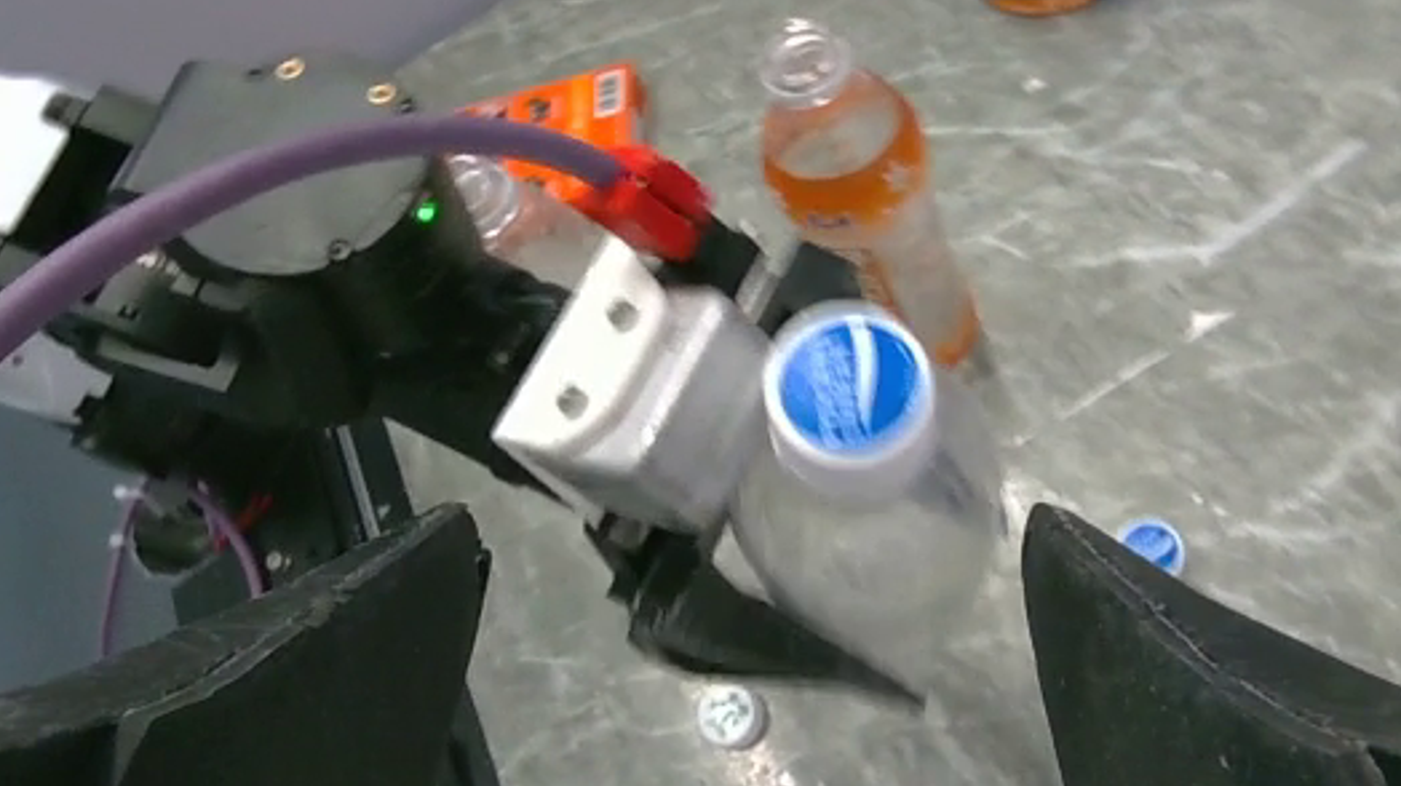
When you look at this picture and think about how far things are from the camera, which would you say is nearer, the orange bottle or the white cap at (x=851, y=380)?
(A) the orange bottle
(B) the white cap
(B)
Would the white cap at (x=851, y=380) go between two walls 0.06 m apart?
(A) Yes
(B) No
(A)
For the log: distance between the white cap at (x=851, y=380) and the orange bottle at (x=846, y=140)?
(A) 0.367 m
(B) 0.137 m
(C) 0.224 m
(C)
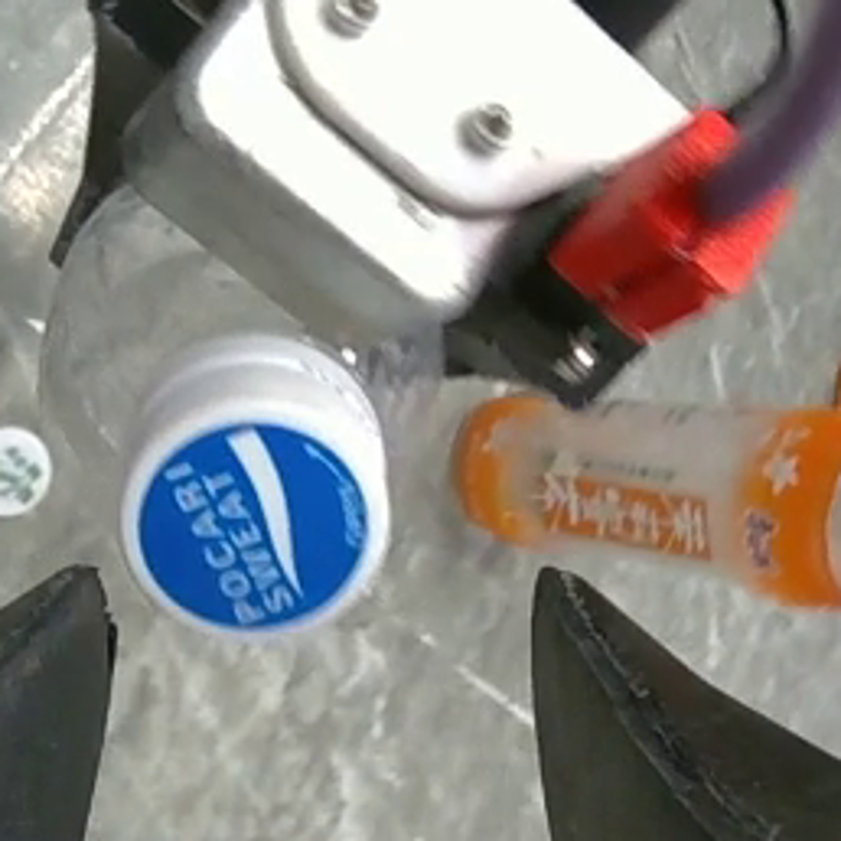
When you look at this picture and think about how far things are from the camera, which would you say is nearer, the white cap at (x=252, y=513) or the bottle at (x=810, y=506)?
(A) the white cap
(B) the bottle
(A)
For the log: distance between the white cap at (x=252, y=513) and the bottle at (x=810, y=506)?
(A) 0.596 m
(B) 0.283 m
(C) 0.411 m
(B)
